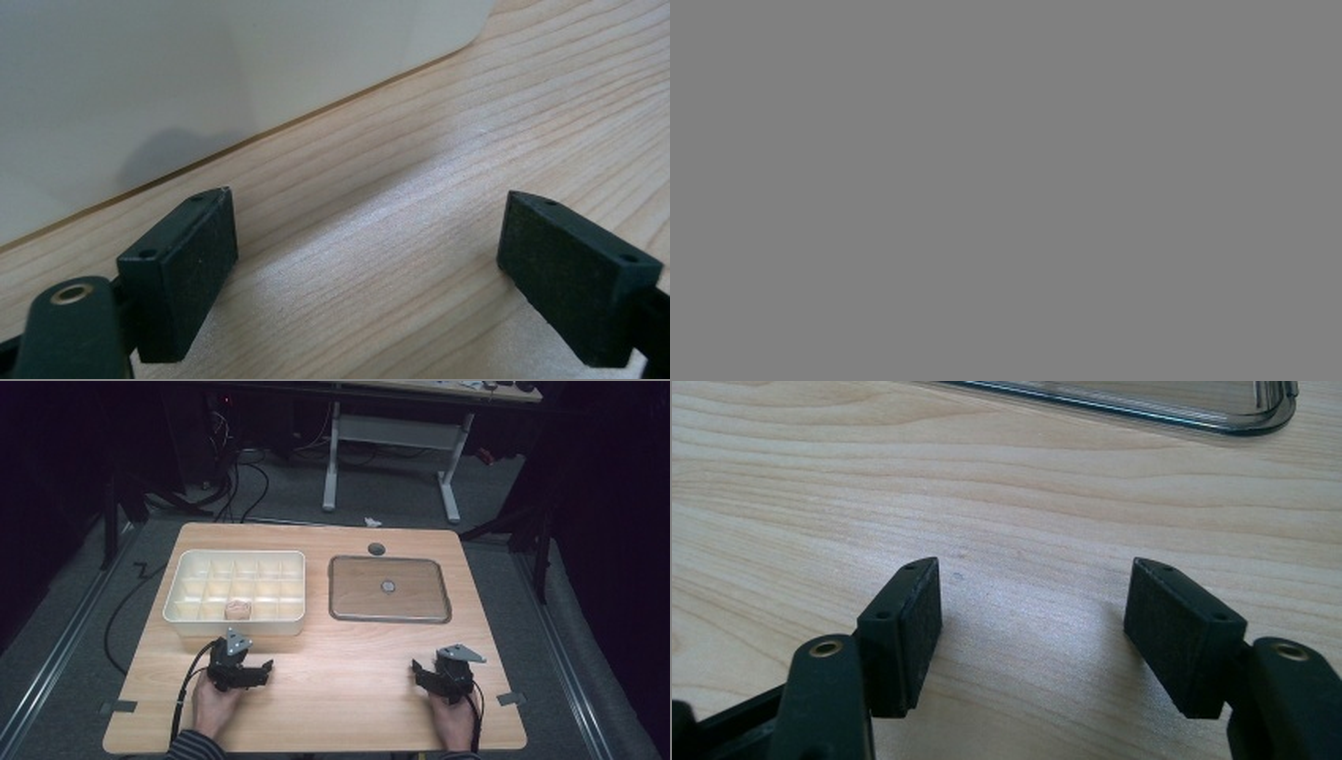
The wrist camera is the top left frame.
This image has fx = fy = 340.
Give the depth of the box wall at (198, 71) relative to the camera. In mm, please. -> about 83 millimetres
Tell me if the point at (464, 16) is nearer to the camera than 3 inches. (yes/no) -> no
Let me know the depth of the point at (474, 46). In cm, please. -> about 14.6 centimetres
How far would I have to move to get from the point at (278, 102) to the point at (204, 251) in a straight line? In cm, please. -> about 5.5 centimetres
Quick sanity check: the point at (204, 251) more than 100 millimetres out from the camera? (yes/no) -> no
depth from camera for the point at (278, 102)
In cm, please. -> about 10.8 centimetres
